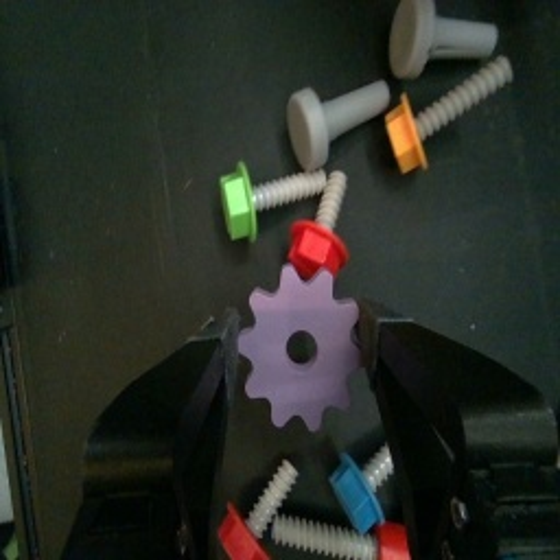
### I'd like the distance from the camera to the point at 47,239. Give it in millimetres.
208 millimetres.

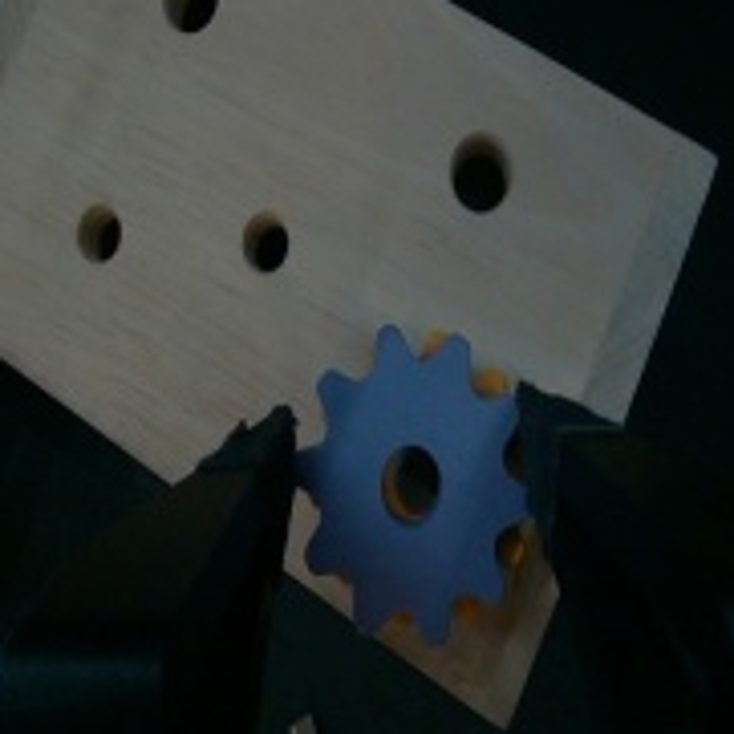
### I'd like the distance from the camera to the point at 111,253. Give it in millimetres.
198 millimetres.

